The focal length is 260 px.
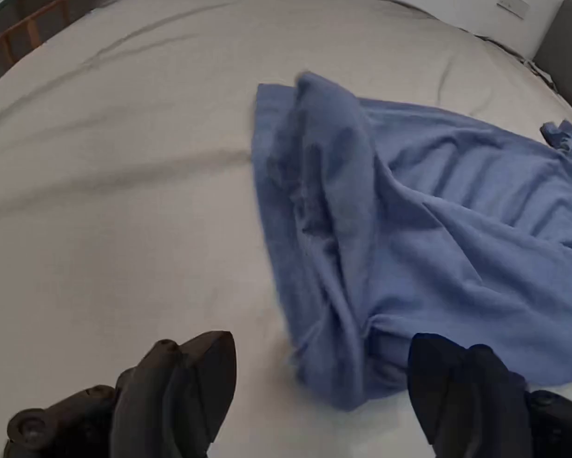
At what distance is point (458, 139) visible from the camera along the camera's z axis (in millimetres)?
234

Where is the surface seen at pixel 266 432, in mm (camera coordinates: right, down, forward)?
(-14, 103, 109)

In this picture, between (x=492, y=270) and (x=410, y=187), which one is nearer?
(x=492, y=270)

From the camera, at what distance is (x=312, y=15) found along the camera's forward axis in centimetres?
43.9

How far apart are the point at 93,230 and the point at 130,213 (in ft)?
0.10

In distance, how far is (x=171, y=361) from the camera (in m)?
0.08

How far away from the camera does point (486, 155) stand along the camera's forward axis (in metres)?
0.24

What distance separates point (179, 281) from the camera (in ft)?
0.48

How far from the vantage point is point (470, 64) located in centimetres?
43.3

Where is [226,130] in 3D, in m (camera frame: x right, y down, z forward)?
(-0.053, -0.083, 0.212)

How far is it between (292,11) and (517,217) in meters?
0.57

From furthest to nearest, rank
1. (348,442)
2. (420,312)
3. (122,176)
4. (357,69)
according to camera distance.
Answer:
(357,69) > (122,176) > (420,312) > (348,442)

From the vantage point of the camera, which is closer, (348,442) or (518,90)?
(348,442)

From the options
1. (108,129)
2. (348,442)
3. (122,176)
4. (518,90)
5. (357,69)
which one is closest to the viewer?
(348,442)

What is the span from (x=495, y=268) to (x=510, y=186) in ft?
0.43

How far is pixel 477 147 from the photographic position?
0.25 metres

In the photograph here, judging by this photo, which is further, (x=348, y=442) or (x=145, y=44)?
(x=145, y=44)

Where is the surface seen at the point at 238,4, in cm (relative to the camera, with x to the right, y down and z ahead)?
(-13.1, -50.9, 46.1)

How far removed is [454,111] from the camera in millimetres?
277

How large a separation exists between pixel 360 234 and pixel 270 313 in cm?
7.2

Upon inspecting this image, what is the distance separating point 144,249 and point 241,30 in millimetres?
390

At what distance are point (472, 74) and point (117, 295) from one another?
2.140 ft

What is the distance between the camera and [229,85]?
252 mm
